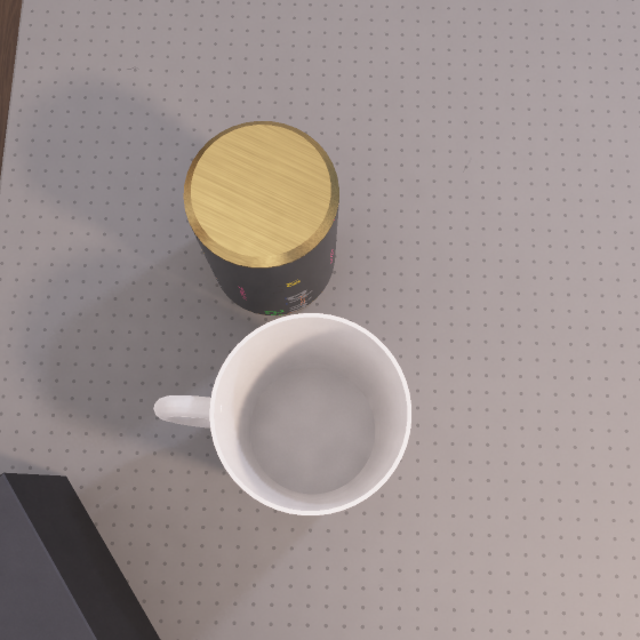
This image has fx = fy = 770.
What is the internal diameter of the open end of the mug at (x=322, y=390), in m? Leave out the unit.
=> 0.084
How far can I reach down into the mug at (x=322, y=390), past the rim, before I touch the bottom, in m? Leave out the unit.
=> 0.108
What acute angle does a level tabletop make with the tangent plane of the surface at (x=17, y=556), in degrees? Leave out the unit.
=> 0
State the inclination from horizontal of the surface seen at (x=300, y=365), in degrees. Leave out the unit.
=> 84
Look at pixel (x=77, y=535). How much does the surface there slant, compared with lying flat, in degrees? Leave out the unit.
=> 90
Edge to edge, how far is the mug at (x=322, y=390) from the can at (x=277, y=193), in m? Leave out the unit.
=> 0.026
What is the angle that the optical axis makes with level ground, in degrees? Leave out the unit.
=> 78
